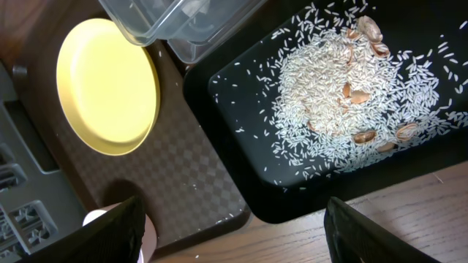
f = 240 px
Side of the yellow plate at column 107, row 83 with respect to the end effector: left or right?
Left, no doubt.
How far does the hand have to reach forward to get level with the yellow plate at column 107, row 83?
It's 0.265 m.
